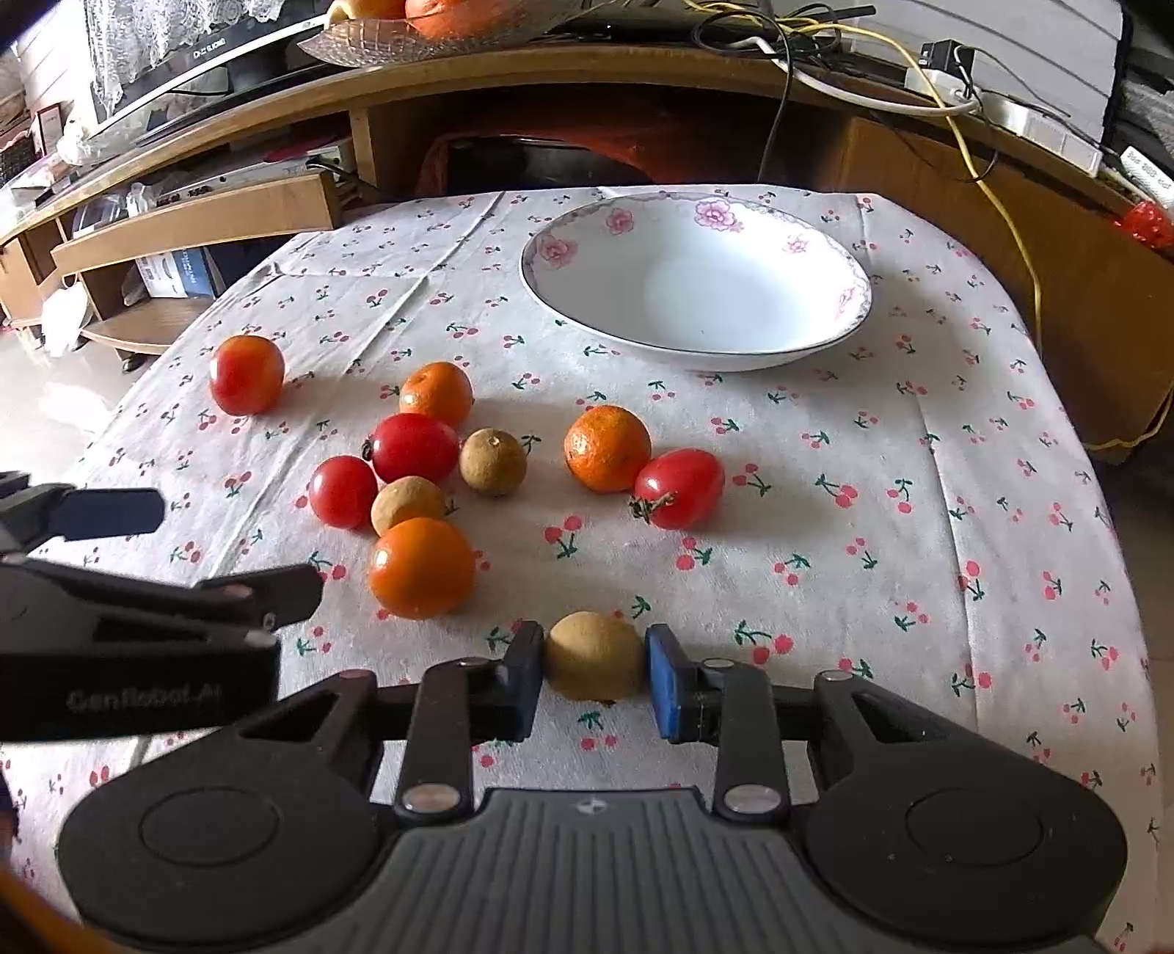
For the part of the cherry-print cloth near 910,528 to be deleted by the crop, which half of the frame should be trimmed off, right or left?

right

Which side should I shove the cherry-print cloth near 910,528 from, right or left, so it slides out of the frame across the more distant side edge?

right

